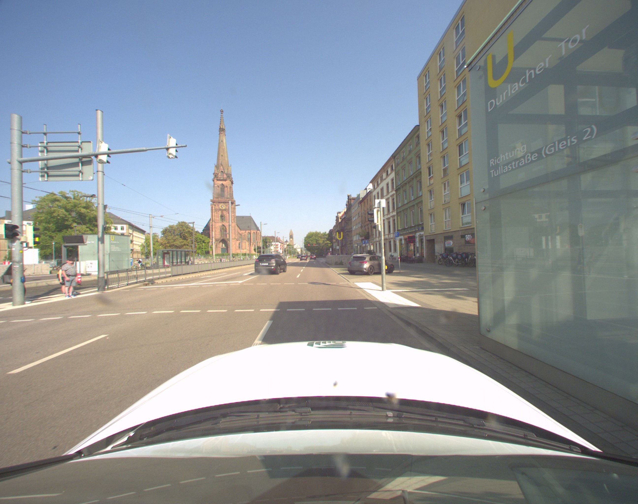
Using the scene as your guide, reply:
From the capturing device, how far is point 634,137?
179 cm

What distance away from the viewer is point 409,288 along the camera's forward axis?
393 inches

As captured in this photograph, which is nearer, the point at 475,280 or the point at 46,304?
the point at 475,280

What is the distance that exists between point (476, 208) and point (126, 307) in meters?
9.34

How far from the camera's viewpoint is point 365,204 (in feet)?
200

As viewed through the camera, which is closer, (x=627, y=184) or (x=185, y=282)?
(x=627, y=184)

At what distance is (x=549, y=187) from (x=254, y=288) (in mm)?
10013

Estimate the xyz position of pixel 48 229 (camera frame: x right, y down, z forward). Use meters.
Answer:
(-71.93, -5.41, 62.42)

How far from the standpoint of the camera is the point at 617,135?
75.4 inches

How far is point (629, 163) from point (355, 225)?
7299cm

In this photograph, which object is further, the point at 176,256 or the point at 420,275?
the point at 176,256

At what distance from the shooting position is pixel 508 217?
9.66 ft

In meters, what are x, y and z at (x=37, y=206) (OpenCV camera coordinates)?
(-70.27, -10.82, 58.73)

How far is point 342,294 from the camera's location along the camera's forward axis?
8822 millimetres

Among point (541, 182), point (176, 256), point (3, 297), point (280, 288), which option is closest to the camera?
point (541, 182)

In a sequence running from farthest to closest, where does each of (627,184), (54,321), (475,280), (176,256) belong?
(176,256)
(54,321)
(475,280)
(627,184)

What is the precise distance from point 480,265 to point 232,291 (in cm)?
892

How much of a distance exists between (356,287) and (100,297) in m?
10.9

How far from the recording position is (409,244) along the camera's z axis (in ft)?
117

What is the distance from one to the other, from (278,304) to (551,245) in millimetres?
6182

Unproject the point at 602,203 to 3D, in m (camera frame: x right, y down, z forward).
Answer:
(2.35, -0.39, 2.01)

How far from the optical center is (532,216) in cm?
263

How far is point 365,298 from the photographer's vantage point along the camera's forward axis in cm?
794
